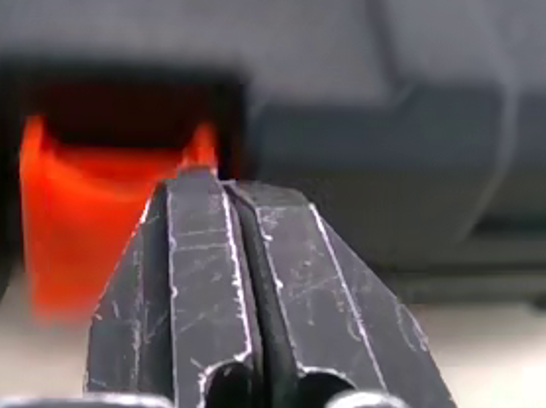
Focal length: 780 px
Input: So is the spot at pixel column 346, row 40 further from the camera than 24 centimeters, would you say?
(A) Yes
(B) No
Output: (B)
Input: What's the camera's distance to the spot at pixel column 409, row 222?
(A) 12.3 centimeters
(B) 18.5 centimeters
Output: (A)
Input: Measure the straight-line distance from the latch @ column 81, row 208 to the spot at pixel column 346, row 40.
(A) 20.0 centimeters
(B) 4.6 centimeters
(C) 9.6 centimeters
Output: (B)
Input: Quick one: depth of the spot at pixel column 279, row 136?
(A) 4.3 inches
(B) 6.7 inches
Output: (A)
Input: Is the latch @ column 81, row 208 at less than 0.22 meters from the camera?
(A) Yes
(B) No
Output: (A)
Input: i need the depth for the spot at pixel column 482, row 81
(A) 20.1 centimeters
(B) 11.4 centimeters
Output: (B)
